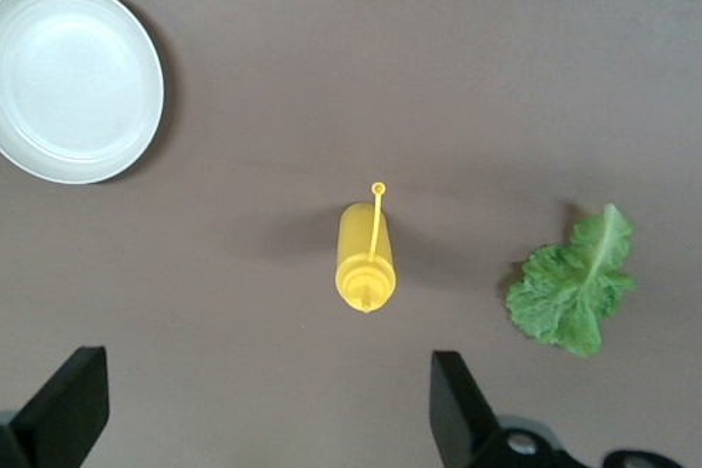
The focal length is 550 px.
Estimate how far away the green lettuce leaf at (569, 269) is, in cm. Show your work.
Real size ≈ 9.9 cm
Endpoints: (536, 250), (620, 299)
Size in the image = √((620 - 536)² + (299 - 250)²) = 97 px
Distance from the camera = focal length × real size / size in the image = 550 × 9.9 / 97 = 56.1 cm
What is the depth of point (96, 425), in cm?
14.2
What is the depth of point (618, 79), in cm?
52.4
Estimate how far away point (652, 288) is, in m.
0.572
